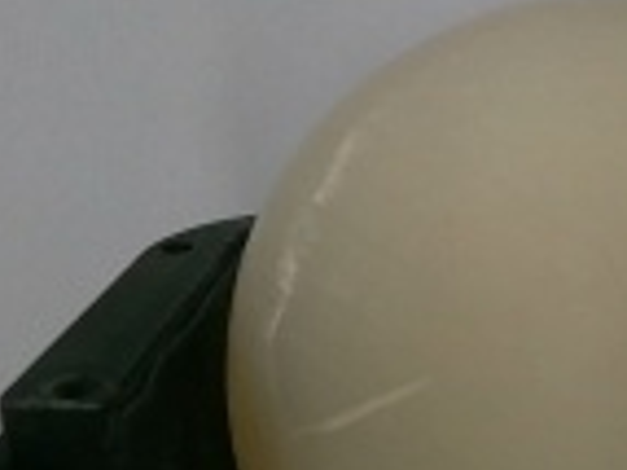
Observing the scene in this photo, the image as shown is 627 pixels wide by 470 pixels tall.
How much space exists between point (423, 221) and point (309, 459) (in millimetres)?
18

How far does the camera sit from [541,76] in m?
0.07

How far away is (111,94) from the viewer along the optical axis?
12.1cm

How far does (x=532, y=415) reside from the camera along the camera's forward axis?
0.205ft

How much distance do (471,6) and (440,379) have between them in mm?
61

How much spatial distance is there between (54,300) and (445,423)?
68mm

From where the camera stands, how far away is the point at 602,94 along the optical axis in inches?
2.64

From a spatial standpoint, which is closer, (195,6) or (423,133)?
(423,133)

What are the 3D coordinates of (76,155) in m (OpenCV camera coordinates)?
(-0.028, -0.010, 0.121)

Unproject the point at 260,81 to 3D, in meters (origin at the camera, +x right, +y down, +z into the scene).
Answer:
(-0.006, -0.018, 0.117)

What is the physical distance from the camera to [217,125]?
0.12m

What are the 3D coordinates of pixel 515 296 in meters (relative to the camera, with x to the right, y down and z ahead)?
(0.014, 0.004, 0.064)

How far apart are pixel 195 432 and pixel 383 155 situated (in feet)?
0.08

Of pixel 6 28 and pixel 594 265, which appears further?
pixel 6 28

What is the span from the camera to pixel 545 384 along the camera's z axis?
63 millimetres

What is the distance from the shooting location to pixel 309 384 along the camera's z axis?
0.221 feet

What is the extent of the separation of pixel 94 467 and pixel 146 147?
62 mm

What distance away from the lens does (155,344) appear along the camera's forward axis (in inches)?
2.80

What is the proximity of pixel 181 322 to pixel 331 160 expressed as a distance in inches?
0.66

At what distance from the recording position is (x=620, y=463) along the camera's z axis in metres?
0.06

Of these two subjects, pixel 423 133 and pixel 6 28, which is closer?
pixel 423 133
